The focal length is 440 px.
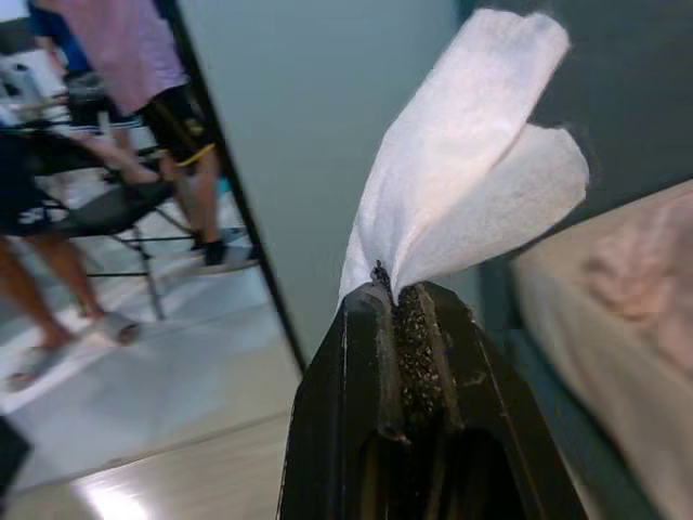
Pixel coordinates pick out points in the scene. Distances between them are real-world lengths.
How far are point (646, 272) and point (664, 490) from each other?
0.249m

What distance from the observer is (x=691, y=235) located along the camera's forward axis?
49.8 centimetres

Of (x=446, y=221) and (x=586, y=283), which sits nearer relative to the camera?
(x=446, y=221)

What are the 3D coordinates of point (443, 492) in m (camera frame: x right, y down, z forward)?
(0.014, 0.033, 0.062)

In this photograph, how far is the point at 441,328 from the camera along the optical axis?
73 mm

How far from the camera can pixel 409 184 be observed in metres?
0.101

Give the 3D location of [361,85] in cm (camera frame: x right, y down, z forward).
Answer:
(2.7, -30.6, 78.6)

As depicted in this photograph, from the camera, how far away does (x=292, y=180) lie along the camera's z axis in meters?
0.844

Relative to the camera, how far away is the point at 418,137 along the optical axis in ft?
0.359

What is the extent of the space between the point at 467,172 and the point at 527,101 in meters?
0.026

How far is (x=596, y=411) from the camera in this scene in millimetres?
591

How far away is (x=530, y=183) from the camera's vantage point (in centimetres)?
9.2

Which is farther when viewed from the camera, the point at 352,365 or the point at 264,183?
the point at 264,183

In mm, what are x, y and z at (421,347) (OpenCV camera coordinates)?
(12, 14, 70)

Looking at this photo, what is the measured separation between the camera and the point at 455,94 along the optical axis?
0.113 metres

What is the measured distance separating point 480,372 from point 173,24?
818 millimetres

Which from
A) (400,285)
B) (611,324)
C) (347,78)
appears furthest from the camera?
(347,78)

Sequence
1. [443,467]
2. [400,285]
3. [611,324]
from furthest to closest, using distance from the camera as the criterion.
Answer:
[611,324] → [400,285] → [443,467]

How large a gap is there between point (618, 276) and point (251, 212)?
0.631 metres

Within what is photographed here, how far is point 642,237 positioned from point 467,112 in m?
0.581

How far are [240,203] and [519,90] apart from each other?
31.64 inches

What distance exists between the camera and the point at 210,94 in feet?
2.524

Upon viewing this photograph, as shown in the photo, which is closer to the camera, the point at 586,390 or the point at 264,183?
the point at 586,390
